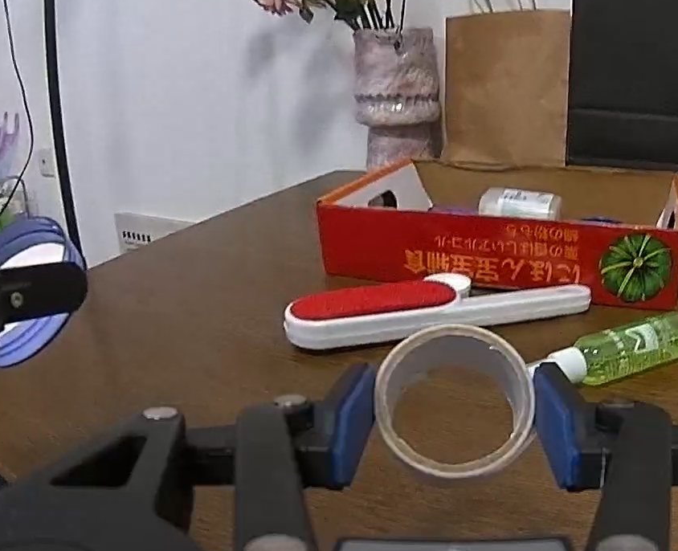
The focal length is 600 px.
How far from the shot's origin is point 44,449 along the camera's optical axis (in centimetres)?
34.2

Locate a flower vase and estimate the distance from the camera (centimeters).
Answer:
(395, 90), 85.0 centimeters

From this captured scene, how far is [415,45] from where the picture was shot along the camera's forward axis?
0.831 m

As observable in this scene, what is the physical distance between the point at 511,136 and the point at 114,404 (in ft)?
2.138

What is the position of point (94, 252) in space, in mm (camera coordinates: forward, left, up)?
(1697, 742, 57)

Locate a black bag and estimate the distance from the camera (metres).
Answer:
[667, 74], 0.632 metres

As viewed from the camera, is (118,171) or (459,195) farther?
(118,171)

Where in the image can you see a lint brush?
(430, 311)

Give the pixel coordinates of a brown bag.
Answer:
(506, 90)

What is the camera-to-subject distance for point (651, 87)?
25.58 inches

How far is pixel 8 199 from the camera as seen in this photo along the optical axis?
1688mm

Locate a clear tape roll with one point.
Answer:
(454, 407)

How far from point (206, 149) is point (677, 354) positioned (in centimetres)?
112.1

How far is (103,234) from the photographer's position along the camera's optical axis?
1.636 metres

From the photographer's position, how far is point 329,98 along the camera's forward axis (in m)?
1.063

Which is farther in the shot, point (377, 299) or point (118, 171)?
point (118, 171)

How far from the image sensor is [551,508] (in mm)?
261

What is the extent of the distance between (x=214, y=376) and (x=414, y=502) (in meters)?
0.188

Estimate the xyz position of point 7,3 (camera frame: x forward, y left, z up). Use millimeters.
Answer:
(1647, 1170, 864)

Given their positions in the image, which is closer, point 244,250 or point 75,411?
point 75,411

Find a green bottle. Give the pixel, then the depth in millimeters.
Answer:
(631,347), 341 millimeters

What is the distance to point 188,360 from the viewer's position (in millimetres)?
440

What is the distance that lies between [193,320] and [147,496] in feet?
1.471
